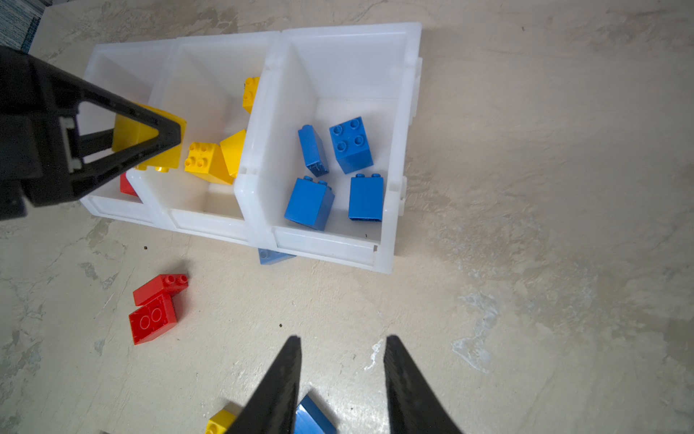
Would you say the yellow brick @ (131, 133) sits to the left of the claw? Write 1 for yes and 0 for no.
1
is the blue lego brick @ (348, 134) too far away for the fingertips if they can only reach 400 mm? Write 1 for yes and 0 for no.
0
Will the fingertips go beyond the yellow brick @ (131, 133) if the gripper is pushed forward 60 mm? Write 1 for yes and 0 for no.
0
With this view, which vertical direction should the gripper go to avoid bumping into the yellow brick @ (131, 133)?
down
